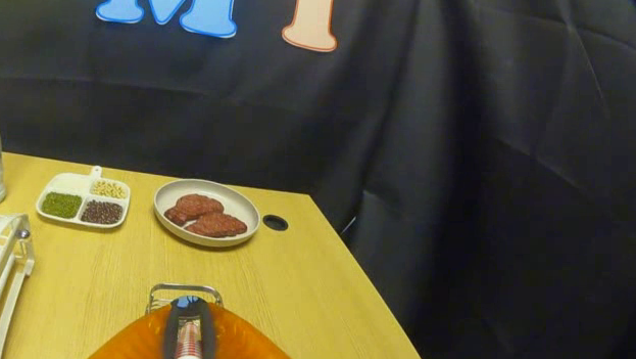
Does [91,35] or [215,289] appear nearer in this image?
[215,289]

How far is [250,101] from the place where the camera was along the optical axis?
0.81 metres

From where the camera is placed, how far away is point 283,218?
0.66 m

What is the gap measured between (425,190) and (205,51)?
0.71m

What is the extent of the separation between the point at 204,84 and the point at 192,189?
31.7cm

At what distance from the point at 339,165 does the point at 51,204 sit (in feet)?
2.58

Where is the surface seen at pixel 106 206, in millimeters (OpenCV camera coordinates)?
(-334, 52, 457)

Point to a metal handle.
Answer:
[184, 292]

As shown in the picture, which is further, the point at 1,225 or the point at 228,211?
the point at 228,211

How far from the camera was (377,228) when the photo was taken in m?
1.01

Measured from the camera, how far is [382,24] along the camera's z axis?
2.988 ft

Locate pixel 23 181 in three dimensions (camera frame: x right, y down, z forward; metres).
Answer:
(-0.507, 0.005, 0.420)

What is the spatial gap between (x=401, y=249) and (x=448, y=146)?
352 mm

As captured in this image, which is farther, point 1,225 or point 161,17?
point 161,17

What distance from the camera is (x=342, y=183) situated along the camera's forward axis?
103.6cm

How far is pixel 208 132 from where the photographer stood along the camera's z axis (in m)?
0.80

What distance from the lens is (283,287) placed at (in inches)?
18.43

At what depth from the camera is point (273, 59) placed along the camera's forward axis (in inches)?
31.32
